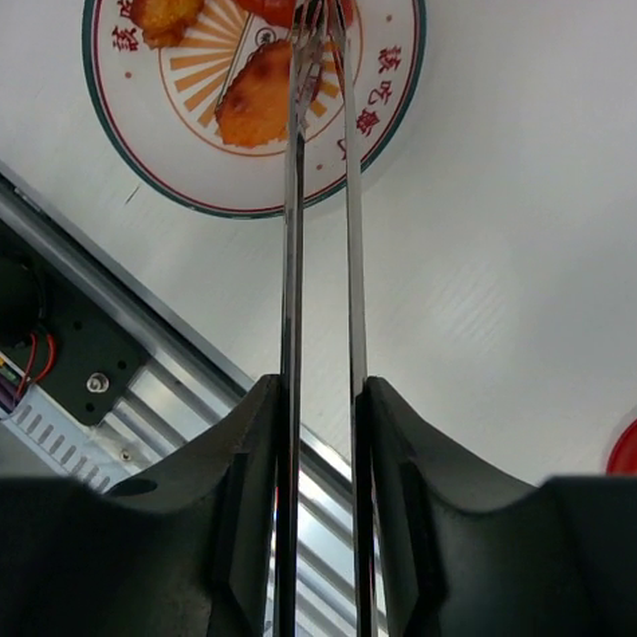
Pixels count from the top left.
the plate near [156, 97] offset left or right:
10.3 centimetres left
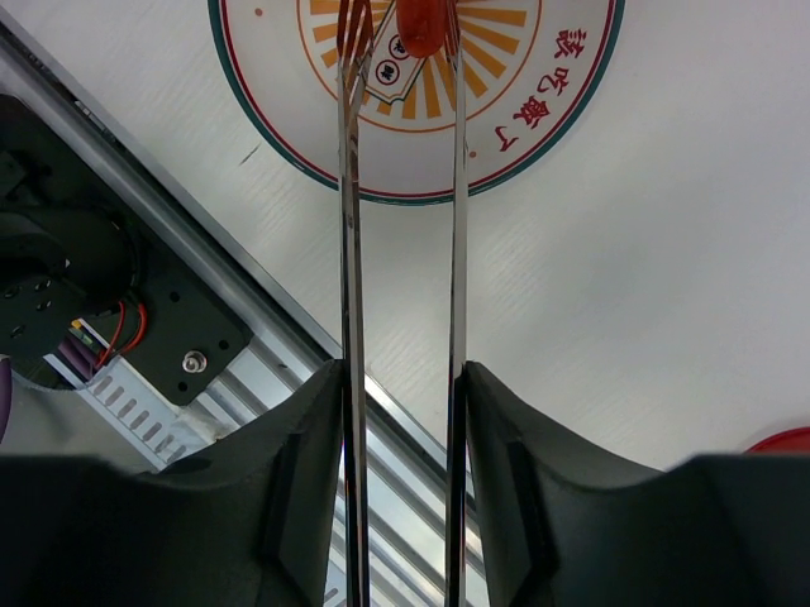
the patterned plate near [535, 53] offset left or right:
6.7 centimetres right
